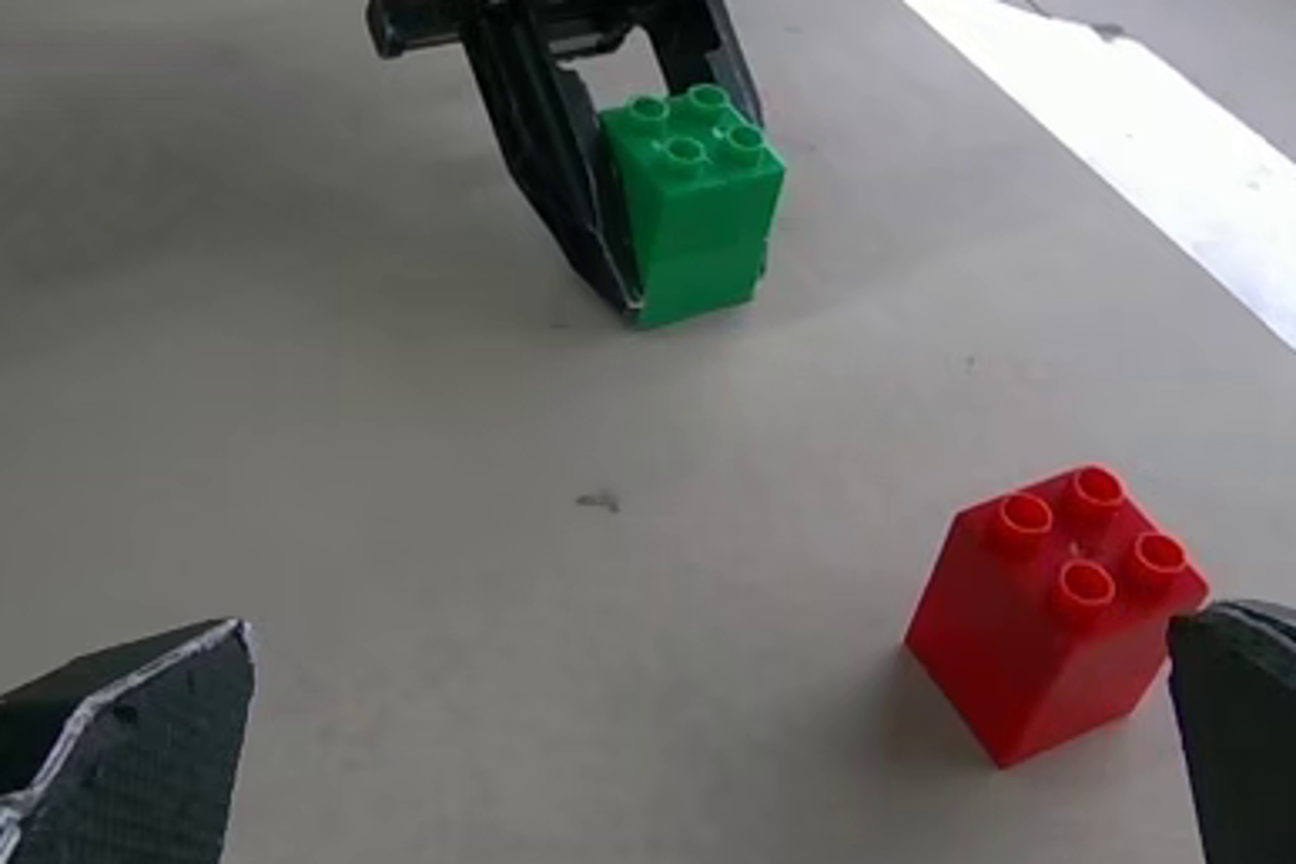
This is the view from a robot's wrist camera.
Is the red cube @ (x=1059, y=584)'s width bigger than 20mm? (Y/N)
Y

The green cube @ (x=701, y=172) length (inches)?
About 1.8in.

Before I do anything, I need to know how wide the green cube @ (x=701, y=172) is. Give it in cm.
I'd estimate 3.2cm.

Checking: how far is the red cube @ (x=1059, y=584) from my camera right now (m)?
Depth: 0.201m.

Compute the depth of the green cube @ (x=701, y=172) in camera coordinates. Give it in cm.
27.1cm, roughly.

